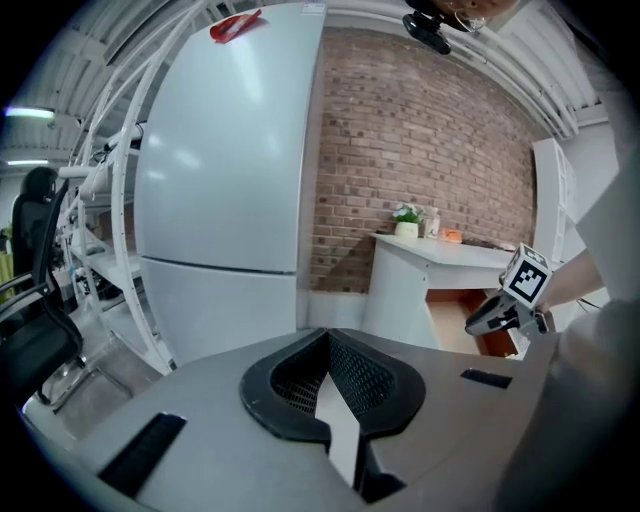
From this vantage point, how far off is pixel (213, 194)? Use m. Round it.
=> 0.25 metres.
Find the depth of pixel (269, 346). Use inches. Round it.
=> Around 3 inches.
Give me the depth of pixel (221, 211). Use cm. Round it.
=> 25 centimetres or so.
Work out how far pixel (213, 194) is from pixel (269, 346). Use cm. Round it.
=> Around 30 centimetres, point to point.
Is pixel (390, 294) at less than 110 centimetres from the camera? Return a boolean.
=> true
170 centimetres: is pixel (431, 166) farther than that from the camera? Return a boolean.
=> false
